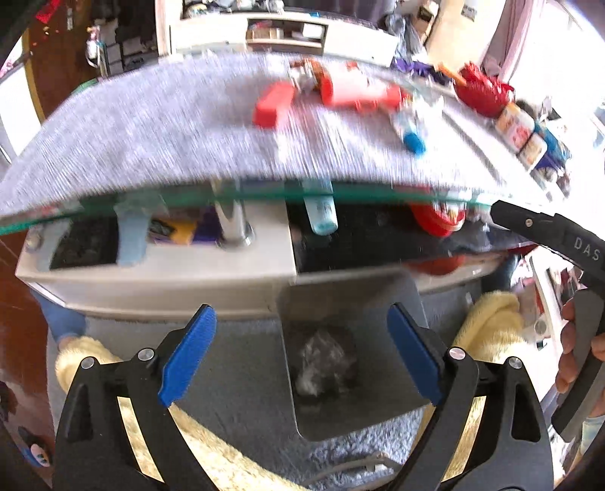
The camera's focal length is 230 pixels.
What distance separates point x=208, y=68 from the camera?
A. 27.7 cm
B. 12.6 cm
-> A
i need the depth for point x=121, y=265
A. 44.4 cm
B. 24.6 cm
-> B
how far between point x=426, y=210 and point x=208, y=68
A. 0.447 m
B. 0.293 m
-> A
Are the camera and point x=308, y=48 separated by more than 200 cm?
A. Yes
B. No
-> B
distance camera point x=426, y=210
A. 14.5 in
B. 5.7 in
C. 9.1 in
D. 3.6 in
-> A
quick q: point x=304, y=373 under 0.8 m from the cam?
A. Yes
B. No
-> A
